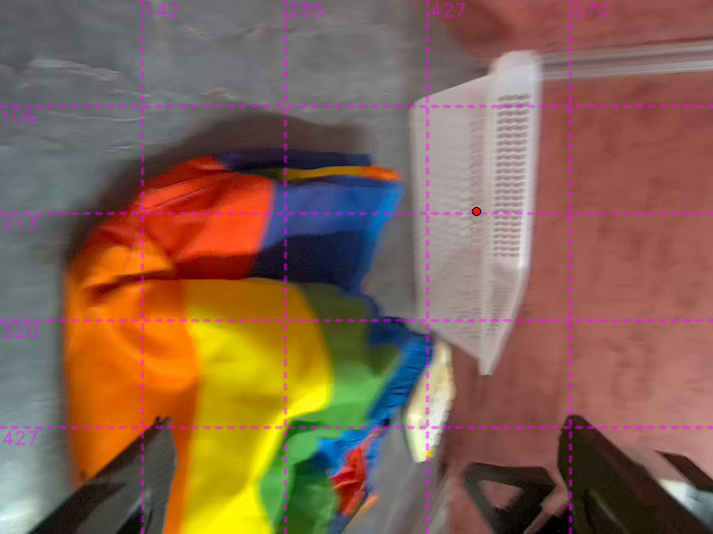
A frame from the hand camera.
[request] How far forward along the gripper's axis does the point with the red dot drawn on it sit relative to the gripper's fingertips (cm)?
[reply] approximately 30.9 cm
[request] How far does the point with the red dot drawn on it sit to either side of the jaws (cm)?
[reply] 12.0 cm to the right
